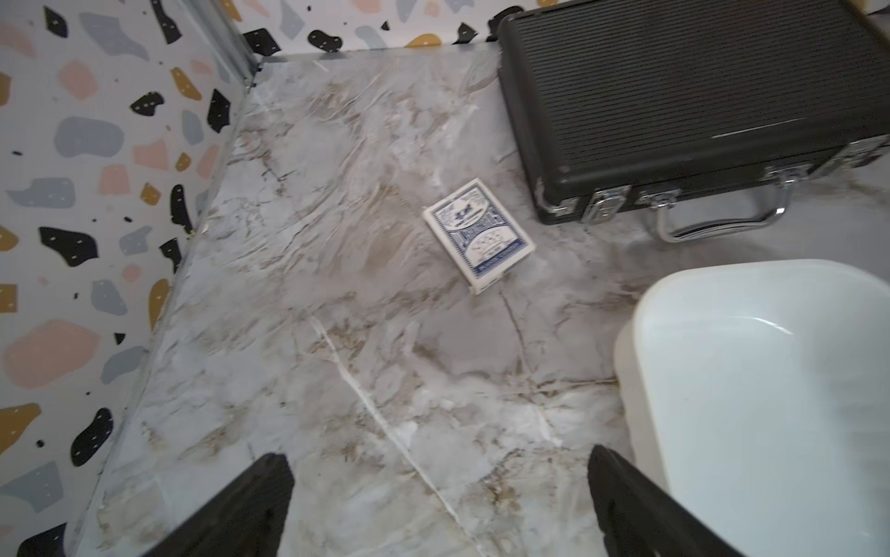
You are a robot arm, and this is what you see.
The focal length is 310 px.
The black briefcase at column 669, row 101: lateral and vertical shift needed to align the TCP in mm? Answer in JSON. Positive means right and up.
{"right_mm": 189, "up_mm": 101}
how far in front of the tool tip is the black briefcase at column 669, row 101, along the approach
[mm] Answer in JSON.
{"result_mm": 233}
